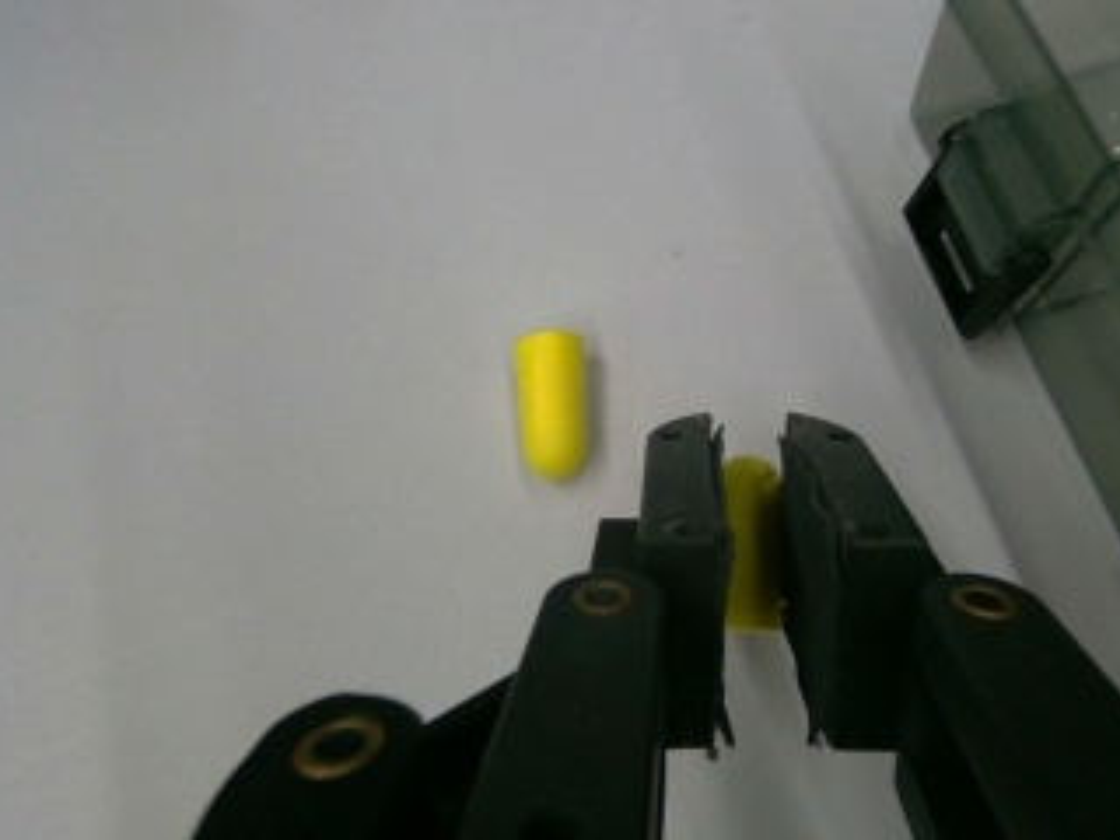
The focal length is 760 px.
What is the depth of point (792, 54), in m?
0.161
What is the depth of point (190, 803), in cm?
12.0
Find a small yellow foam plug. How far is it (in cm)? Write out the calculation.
Location: (750, 533)
Edges: (750, 456), (754, 631)
Size in pixels = sqrt((754 - 750)**2 + (631 - 456)**2) = 175 px
Real size ~ 2.1 cm
Depth = focal length * real size / size in pixels = 760 * 2.1 / 175 = 9.1 cm
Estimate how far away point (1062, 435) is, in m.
0.130
